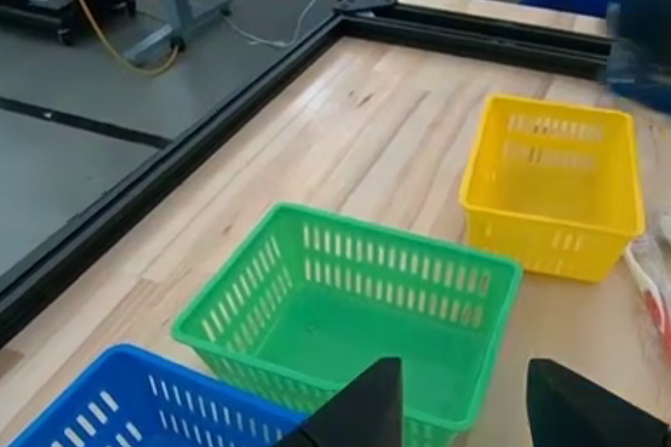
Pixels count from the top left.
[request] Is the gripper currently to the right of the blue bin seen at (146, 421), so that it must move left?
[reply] Yes
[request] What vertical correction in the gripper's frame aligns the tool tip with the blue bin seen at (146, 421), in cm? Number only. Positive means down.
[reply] 10.1
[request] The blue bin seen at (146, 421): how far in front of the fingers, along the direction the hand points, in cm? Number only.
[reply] 14.2
